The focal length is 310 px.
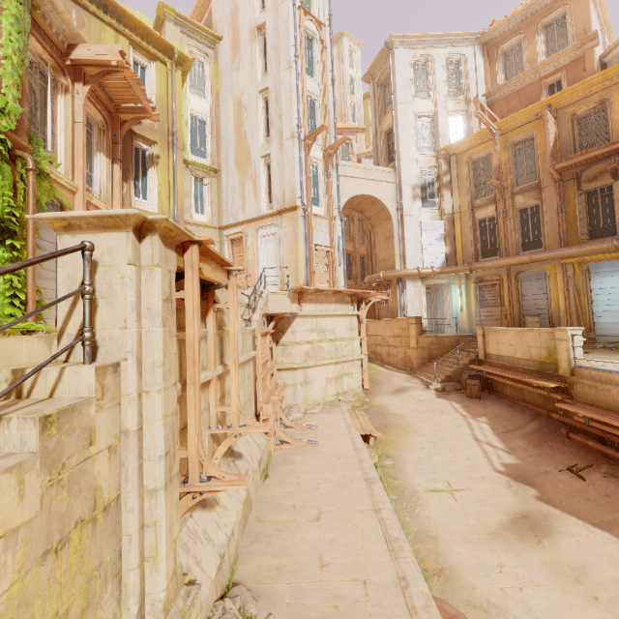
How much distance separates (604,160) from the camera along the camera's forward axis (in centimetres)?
1427

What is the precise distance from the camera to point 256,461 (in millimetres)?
6980

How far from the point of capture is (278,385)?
494 inches

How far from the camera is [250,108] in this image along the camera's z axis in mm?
18219

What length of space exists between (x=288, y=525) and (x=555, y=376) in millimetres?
9613

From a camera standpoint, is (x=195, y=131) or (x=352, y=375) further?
(x=195, y=131)

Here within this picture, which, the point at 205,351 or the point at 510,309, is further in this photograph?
the point at 510,309

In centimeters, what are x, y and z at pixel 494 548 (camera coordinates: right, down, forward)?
(380, 492, 636)

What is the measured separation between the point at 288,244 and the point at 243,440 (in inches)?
440

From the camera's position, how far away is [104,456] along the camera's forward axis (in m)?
2.39

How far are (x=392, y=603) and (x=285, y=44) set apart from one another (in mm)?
22400

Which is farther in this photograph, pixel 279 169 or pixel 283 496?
pixel 279 169

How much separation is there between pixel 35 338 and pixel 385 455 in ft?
31.4

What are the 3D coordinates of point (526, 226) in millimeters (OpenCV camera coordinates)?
(12562, -4784, 17906)

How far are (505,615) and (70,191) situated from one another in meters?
14.3

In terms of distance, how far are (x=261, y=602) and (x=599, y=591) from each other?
5.87 m

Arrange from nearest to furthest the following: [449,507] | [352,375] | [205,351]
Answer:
[205,351]
[449,507]
[352,375]

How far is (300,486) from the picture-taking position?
686cm

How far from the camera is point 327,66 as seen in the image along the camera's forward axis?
18438 mm

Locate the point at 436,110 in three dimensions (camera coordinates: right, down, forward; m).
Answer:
(8.64, -13.50, 21.02)

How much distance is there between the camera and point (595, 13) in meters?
18.9

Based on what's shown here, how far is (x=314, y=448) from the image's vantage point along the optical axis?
898 centimetres

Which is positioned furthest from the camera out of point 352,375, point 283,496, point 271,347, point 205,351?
point 352,375
